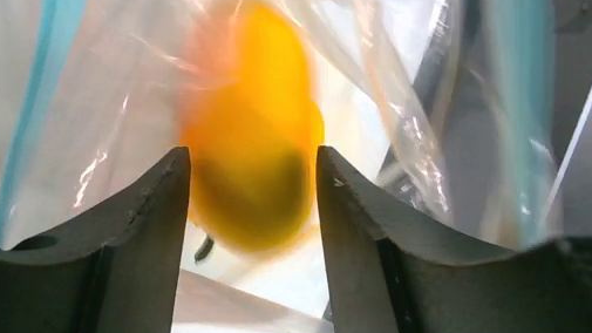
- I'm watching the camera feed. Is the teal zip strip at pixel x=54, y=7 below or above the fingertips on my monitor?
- Above.
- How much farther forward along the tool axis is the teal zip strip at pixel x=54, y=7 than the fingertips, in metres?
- Approx. 0.111m.
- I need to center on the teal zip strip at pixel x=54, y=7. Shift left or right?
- Left.
